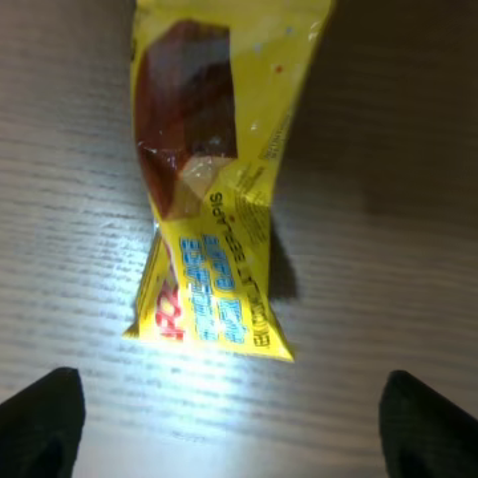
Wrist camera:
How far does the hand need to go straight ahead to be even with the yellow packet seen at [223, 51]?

3.6cm

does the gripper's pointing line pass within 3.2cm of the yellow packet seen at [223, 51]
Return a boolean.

false

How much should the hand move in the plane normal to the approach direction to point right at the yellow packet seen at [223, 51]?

left: 0.1cm / up: 6.8cm

